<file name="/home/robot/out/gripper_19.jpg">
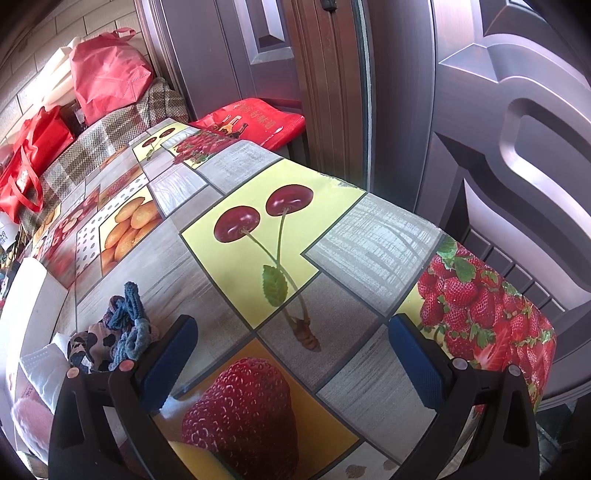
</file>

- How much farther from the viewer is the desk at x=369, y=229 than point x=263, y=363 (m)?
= 0.036
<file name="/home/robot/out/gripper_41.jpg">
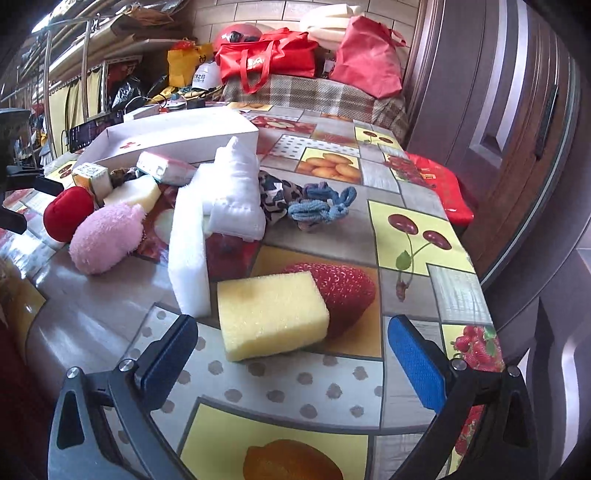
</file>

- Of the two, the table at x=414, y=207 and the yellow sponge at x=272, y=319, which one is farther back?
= table
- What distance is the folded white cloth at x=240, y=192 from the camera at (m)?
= 0.168
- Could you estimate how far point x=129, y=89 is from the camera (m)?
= 0.727
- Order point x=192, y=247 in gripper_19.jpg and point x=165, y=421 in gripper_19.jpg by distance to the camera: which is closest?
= point x=165, y=421 in gripper_19.jpg
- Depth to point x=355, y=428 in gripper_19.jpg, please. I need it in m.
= 0.081
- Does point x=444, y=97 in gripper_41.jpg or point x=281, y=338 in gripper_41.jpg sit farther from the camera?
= point x=444, y=97 in gripper_41.jpg
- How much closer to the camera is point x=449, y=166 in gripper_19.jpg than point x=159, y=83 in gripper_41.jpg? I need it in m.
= 0.481
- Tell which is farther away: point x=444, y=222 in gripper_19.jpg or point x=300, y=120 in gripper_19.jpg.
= point x=300, y=120 in gripper_19.jpg
